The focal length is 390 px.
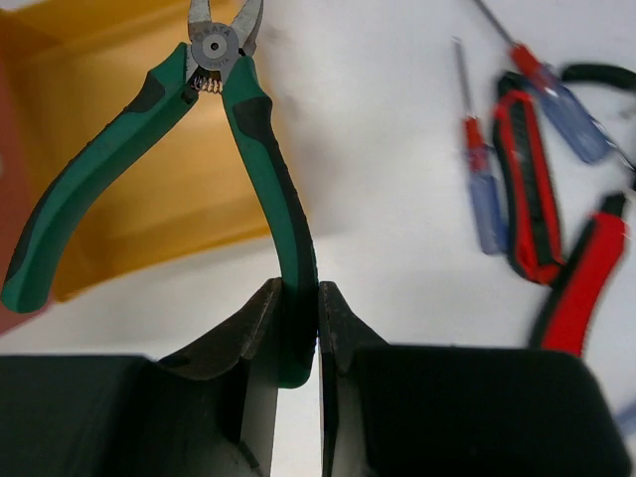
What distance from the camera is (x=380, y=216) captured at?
0.999 feet

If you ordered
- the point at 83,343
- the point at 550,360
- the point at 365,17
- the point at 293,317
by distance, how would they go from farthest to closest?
the point at 83,343 > the point at 365,17 > the point at 293,317 > the point at 550,360

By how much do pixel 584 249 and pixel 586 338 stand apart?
0.068m

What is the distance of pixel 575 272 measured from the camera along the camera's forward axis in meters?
0.286

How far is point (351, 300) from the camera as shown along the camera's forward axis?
1.044ft

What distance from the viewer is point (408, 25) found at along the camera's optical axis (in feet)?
0.916

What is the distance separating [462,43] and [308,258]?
23.5 centimetres

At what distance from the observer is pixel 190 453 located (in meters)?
0.051

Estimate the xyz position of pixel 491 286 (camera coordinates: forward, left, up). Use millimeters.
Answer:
(309, -142, -33)

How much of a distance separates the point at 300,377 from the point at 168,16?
0.280 meters

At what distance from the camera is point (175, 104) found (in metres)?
0.142

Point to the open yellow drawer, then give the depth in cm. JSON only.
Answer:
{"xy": [119, 199], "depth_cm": 31.1}

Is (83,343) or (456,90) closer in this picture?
(456,90)

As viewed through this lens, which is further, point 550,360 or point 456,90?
point 456,90

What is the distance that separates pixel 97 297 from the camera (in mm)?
332

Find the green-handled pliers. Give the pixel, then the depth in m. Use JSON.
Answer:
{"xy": [248, 129], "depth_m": 0.136}

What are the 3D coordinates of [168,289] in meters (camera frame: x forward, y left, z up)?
(0.327, 0.122, -0.038)

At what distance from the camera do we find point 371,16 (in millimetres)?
280

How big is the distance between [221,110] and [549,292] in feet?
0.952
